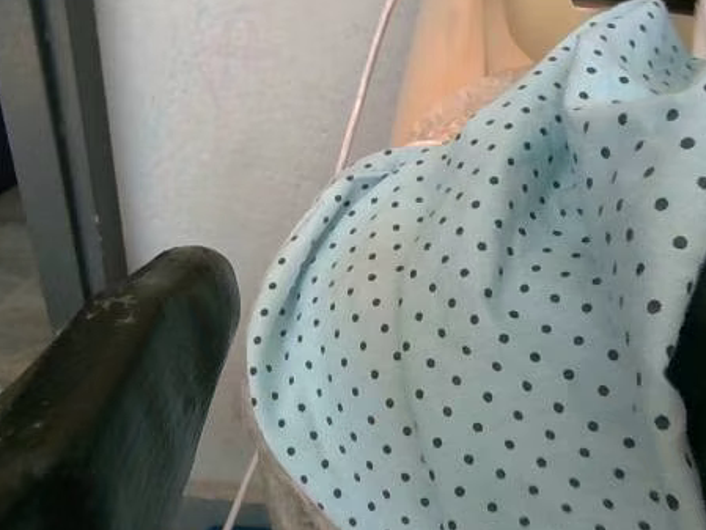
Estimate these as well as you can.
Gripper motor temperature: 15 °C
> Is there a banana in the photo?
No, there is no banana in the photo.
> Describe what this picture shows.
A light blue cloth with dark polka dots hangs in front of a pale wall with a thin pale cord, while a dark gripper finger reaches in from the lower left beside a grey frame.
> Camera distance of the dotted cloth seen at (x=519, y=342) in centimeters? Just the number.
9.9
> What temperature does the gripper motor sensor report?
The gripper motor sensor reports 15 °C.
